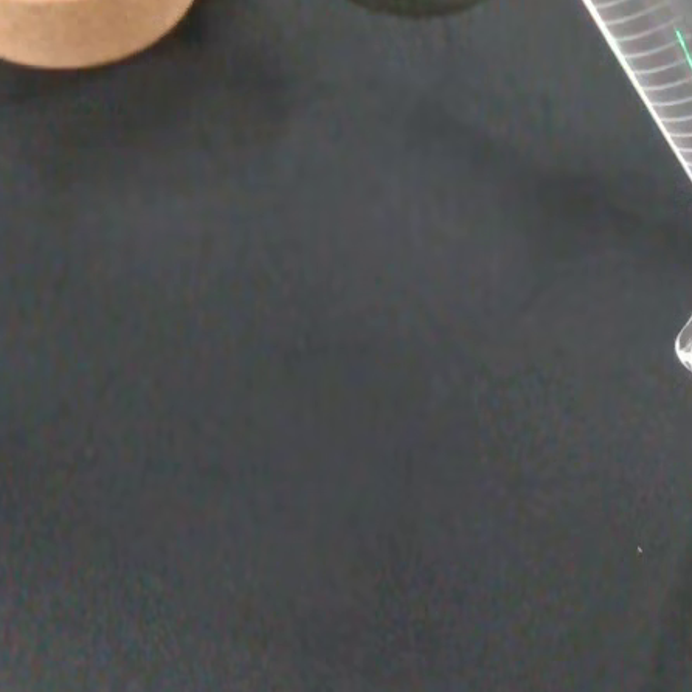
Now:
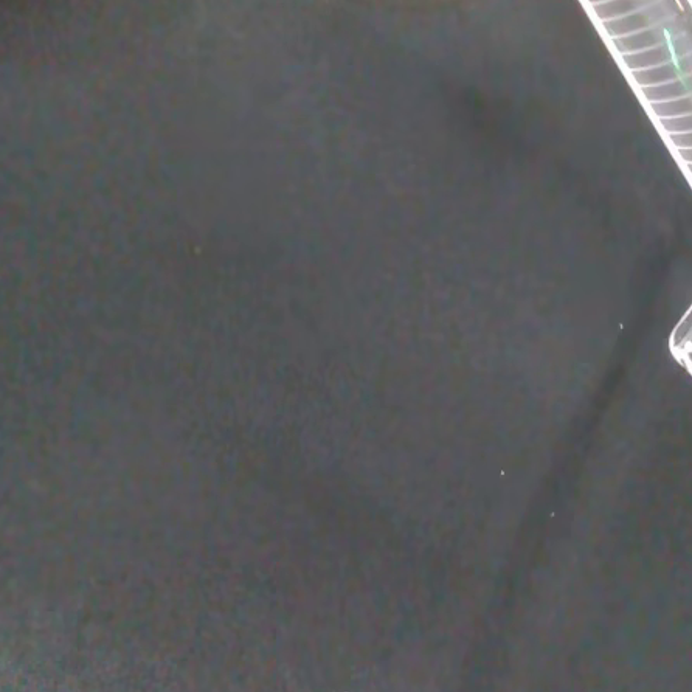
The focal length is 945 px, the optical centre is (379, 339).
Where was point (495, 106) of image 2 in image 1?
[585, 179]
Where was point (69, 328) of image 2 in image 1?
[179, 427]
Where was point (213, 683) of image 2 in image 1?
out of view
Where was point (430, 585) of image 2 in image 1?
[572, 679]
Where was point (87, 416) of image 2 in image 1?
[200, 513]
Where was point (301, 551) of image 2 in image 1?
[426, 645]
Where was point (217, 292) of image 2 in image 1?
[321, 382]
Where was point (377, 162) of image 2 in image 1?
[470, 243]
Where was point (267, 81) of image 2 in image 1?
[356, 180]
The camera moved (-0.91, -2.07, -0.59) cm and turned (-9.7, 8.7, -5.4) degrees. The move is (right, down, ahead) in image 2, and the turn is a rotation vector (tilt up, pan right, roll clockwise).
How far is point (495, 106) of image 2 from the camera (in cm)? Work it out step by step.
Match in image 1: (585, 179)
Lens distortion: small
With the camera's turn undone = (585, 179) rotated by (9.7, -8.7, 5.4) degrees = (466, 28)
Parallax in y = 28 − 106 = -78 px
Pixels from centre = 28 − 339 = -311 px
Depth = (focal length × move down − pixels from centre × move ahead) ÷ parallax = (945 × (-2.07) − (-311) × (-0.59)) ÷ (-78) = (-1956.15 − 183.49) ÷ (-78) = -2139.64 ÷ (-78) = 27.4 cm
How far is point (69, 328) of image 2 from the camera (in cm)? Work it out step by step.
Match in image 1: (179, 427)
Lens distortion: small
With the camera's turn undone = (179, 427) rotated by (9.7, -8.7, 5.4) degrees = (23, 240)
Parallax in y = 240 − 328 = -88 px
Pixels from centre = 240 − 339 = -99 px
Depth = (focal length × move down − pixels from centre × move ahead) ÷ parallax = (945 × (-2.07) − (-99) × (-0.59)) ÷ (-88) = (-1956.15 − 58.41) ÷ (-88) = -2014.56 ÷ (-88) = 22.9 cm
